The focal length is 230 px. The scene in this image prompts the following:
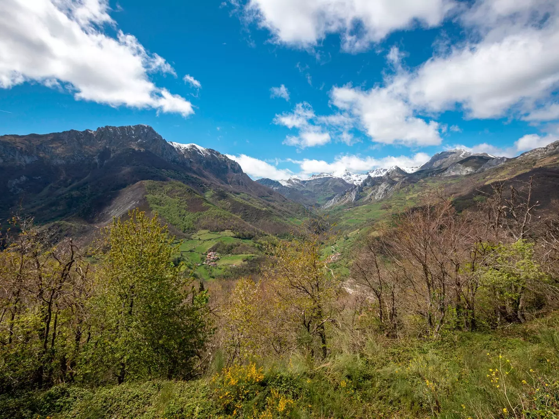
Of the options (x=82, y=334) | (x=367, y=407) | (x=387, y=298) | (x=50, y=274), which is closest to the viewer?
(x=367, y=407)

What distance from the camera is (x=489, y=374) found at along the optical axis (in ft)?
20.1

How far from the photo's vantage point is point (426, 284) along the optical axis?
11767 millimetres

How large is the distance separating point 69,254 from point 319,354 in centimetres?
1474

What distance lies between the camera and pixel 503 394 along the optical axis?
16.6ft

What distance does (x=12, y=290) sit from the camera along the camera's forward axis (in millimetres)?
9816

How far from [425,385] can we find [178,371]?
12.1 meters

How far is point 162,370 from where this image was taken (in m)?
12.3

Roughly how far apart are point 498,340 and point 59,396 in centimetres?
1552

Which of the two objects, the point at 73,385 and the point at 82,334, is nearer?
the point at 73,385

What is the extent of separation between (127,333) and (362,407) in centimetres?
1112

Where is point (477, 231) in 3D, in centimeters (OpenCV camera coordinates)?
(1117, 128, 1284)

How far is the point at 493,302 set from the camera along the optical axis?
1150 cm

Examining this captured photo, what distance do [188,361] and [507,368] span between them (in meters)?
14.4

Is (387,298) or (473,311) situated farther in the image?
(387,298)

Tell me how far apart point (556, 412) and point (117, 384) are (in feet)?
50.2

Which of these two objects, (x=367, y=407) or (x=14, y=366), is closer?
(x=367, y=407)

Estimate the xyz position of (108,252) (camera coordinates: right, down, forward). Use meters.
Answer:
(-10.76, 2.77, 14.66)

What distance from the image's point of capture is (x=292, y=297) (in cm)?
1386

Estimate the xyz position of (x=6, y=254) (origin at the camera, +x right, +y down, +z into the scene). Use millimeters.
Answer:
(-11746, 1971, 10053)

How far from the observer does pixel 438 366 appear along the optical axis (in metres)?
7.60

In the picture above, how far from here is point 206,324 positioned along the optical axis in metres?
15.2

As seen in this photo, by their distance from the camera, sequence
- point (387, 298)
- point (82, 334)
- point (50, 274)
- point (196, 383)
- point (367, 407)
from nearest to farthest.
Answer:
point (367, 407) → point (196, 383) → point (50, 274) → point (82, 334) → point (387, 298)
